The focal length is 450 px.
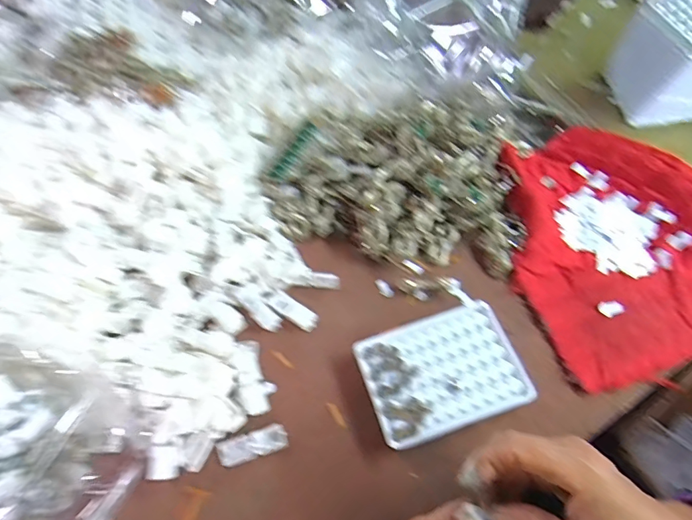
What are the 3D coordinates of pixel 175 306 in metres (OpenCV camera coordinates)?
(-0.175, 0.047, 0.461)

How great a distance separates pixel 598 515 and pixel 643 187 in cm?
34.6

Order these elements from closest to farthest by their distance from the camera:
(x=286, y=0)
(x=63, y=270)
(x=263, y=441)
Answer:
(x=263, y=441) → (x=63, y=270) → (x=286, y=0)

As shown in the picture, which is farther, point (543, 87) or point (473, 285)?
point (543, 87)

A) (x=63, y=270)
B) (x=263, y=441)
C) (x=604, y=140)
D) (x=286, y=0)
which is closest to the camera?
(x=263, y=441)

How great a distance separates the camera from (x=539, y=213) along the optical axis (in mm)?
475

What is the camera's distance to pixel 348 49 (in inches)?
23.41

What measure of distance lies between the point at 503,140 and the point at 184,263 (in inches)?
15.23

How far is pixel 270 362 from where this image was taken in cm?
43.7

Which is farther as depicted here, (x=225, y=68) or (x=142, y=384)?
(x=225, y=68)

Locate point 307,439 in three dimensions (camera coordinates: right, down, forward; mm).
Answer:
(-34, 158, 395)

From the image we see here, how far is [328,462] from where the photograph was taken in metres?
0.385

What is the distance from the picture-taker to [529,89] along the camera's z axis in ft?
1.800

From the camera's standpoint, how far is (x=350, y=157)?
20.46 inches

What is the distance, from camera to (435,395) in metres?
0.388

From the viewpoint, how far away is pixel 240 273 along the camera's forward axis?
18.53 inches

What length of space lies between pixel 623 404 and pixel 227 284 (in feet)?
1.271

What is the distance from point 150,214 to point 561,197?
18.14 inches

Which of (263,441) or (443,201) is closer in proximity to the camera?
(263,441)

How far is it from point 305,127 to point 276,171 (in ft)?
0.196

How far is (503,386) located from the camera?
0.386 metres

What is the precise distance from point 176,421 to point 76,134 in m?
0.350

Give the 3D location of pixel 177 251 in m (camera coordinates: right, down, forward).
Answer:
(-0.182, -0.010, 0.485)
